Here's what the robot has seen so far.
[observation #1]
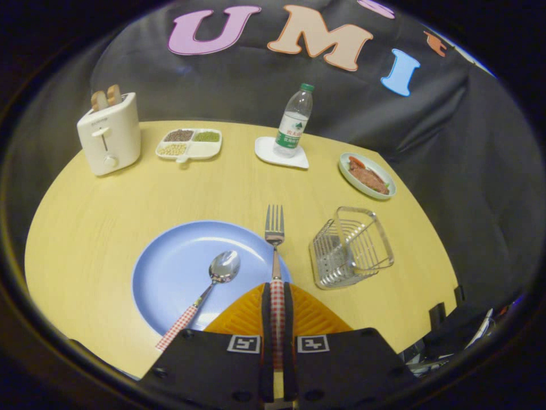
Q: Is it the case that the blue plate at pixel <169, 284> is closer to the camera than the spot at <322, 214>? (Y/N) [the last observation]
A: Y.
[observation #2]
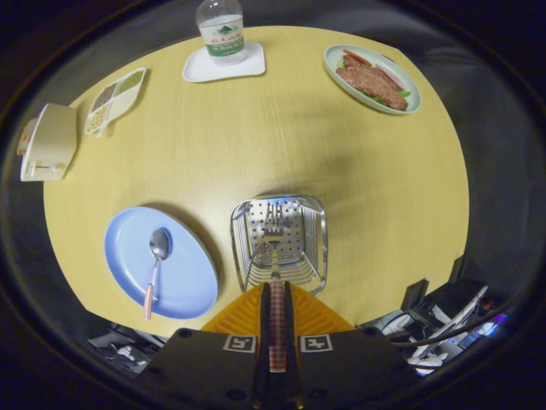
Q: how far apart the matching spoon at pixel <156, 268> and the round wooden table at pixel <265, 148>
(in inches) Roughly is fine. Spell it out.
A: Eleven inches.
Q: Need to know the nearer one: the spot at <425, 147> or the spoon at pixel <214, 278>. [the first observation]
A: The spoon at pixel <214, 278>.
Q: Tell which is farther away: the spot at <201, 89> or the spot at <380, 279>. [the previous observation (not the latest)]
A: The spot at <201, 89>.
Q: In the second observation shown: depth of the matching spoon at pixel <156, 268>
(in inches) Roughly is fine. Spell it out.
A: Ten inches.
